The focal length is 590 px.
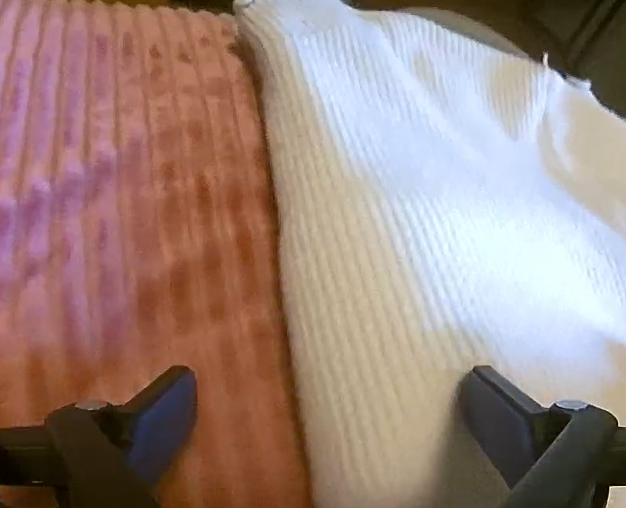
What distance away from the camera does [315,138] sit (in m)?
0.210

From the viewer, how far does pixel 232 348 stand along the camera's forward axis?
0.624 feet

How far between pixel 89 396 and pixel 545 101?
23.7 cm

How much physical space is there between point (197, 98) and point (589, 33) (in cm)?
156.3

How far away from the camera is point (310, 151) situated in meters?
0.208

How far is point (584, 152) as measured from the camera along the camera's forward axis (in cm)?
25.4

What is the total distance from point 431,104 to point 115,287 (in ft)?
0.482

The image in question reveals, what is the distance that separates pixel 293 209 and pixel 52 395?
0.100 metres

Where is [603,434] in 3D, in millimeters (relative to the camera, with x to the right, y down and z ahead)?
(49, 31, 88)

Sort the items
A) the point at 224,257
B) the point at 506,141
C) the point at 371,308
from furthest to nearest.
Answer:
the point at 506,141 > the point at 224,257 > the point at 371,308

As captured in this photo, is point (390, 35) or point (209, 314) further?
point (390, 35)

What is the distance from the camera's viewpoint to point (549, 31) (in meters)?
1.658

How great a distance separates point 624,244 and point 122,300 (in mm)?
206

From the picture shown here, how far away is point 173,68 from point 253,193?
3.20 inches

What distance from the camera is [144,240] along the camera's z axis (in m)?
0.202

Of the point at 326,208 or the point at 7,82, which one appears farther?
the point at 7,82

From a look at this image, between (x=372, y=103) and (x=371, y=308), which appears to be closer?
(x=371, y=308)

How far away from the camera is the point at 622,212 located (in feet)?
0.796

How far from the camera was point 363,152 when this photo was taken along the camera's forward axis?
0.208m

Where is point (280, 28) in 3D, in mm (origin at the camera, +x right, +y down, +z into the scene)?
(-14, -94, 235)

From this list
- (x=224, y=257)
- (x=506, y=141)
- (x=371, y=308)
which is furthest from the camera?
(x=506, y=141)

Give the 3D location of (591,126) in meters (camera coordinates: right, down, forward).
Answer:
(0.137, -0.062, 0.264)

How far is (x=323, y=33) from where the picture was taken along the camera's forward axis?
0.786ft
